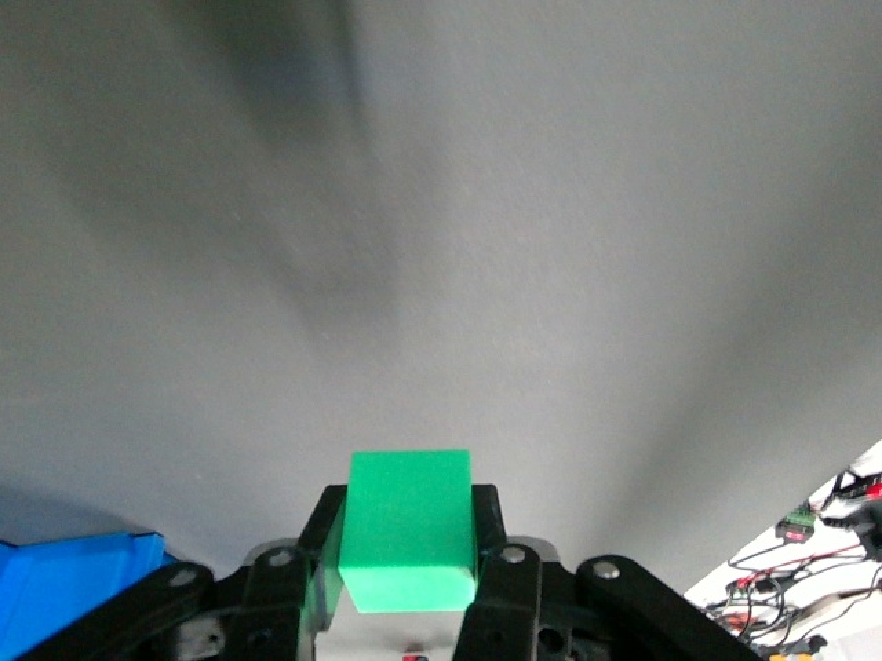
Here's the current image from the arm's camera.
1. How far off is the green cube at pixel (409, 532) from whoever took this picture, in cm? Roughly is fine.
14 centimetres.
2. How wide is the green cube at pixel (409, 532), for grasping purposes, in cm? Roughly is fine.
3 centimetres.
